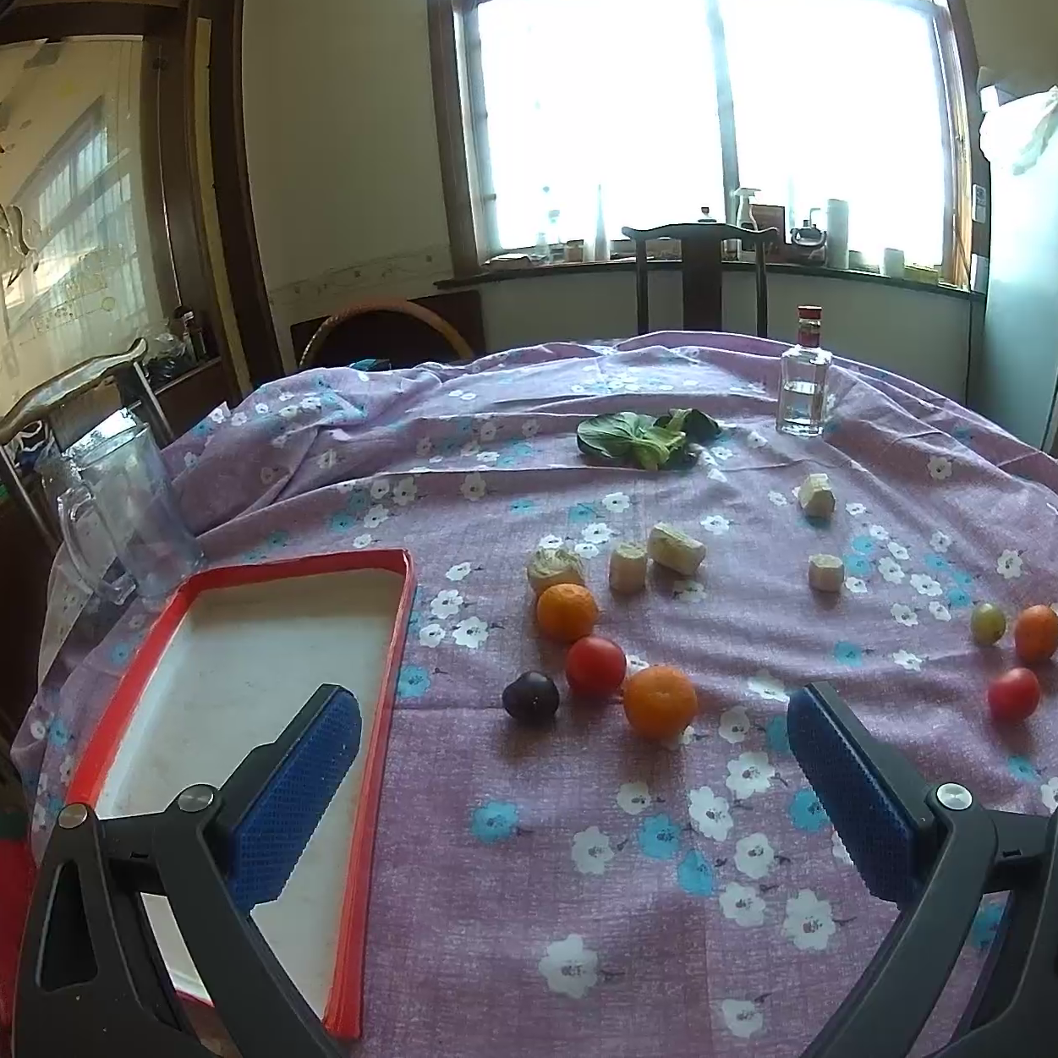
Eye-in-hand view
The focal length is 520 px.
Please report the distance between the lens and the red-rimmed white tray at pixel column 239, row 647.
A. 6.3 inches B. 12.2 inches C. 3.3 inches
B

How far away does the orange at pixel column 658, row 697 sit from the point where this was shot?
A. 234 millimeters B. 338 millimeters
A

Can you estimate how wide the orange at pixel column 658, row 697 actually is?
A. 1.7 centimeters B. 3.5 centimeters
B

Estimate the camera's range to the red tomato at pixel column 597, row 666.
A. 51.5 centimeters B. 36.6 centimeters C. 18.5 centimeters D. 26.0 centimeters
D

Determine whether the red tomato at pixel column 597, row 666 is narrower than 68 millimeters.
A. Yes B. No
A

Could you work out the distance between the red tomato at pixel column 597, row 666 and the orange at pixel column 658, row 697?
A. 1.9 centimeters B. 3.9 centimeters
B

